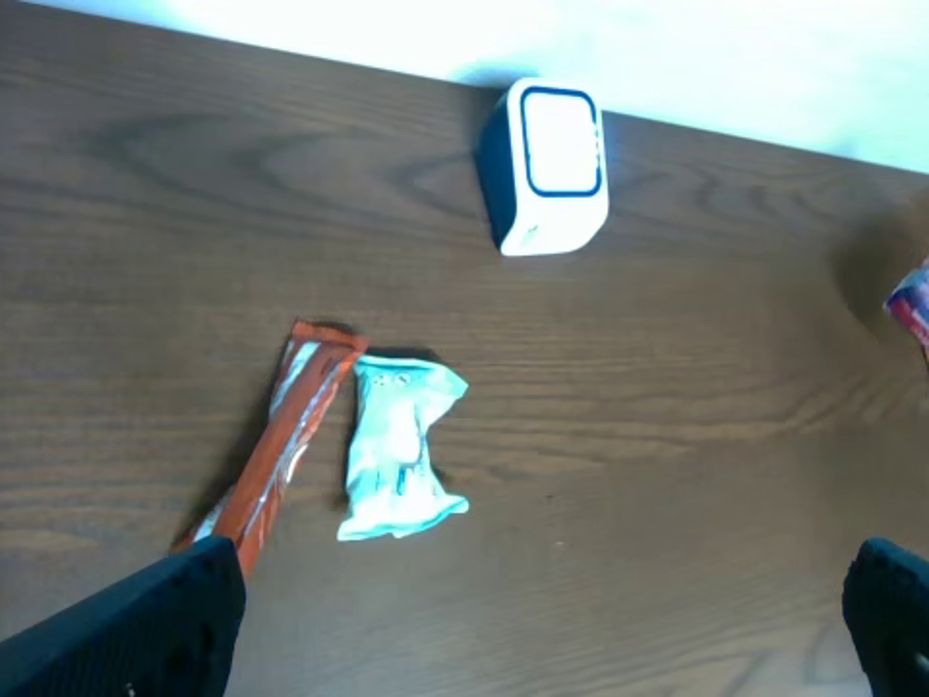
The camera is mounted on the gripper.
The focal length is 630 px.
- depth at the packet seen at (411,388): 41.9 centimetres
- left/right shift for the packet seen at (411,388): left by 8.8 centimetres
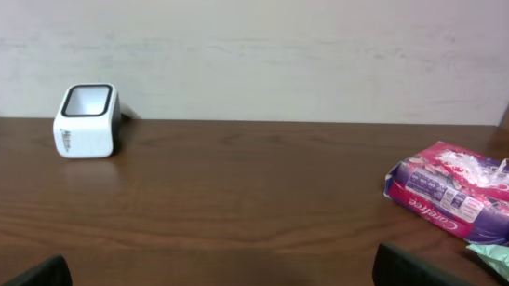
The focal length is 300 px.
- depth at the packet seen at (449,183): 33.4 centimetres
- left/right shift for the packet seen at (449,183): right by 26.2 centimetres
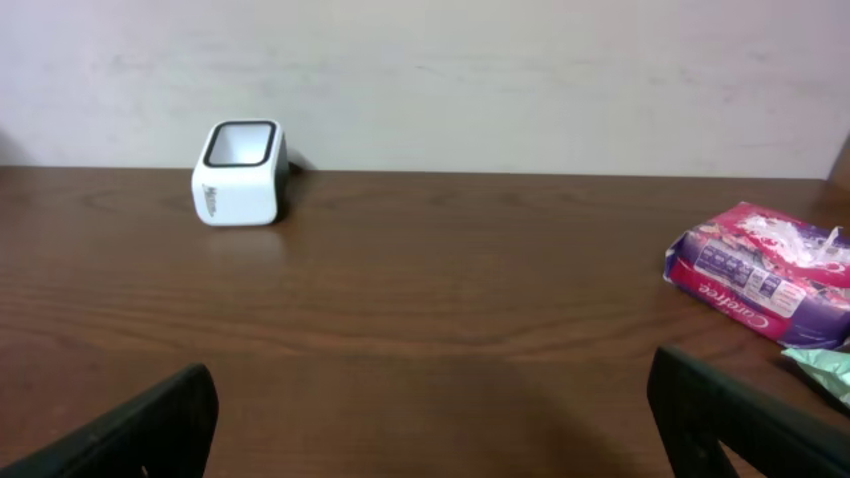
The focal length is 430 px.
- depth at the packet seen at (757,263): 33.2 centimetres
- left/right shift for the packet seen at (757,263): right by 26.1 centimetres
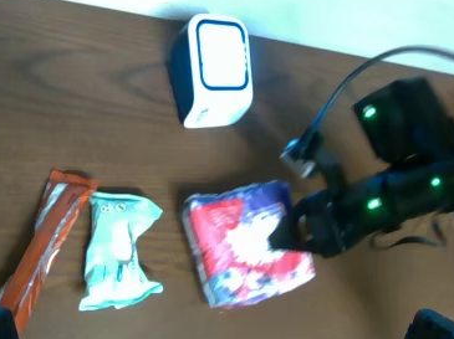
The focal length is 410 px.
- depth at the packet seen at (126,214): 41.9 centimetres
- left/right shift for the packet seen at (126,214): left by 8.8 centimetres
